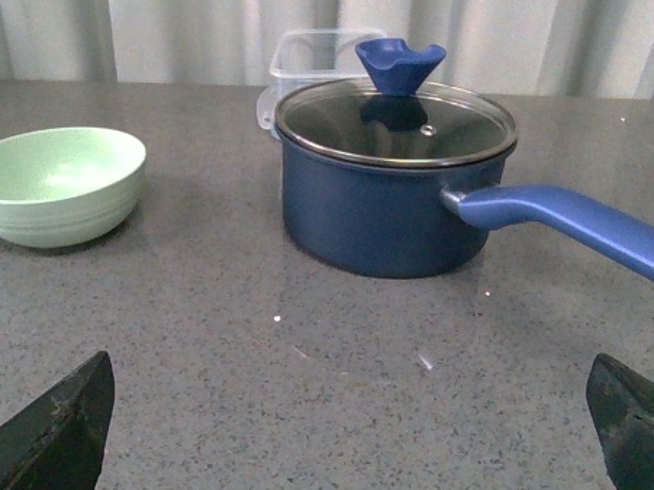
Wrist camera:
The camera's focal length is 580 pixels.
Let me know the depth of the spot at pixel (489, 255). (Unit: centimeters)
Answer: 42.4
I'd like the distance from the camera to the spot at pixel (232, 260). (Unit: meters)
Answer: 0.407
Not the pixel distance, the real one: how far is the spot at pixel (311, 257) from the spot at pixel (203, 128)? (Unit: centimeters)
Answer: 28.9
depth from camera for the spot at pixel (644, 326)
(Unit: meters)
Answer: 0.362
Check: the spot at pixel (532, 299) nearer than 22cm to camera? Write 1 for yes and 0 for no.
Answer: 0
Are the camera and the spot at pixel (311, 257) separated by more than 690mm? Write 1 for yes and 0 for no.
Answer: 0
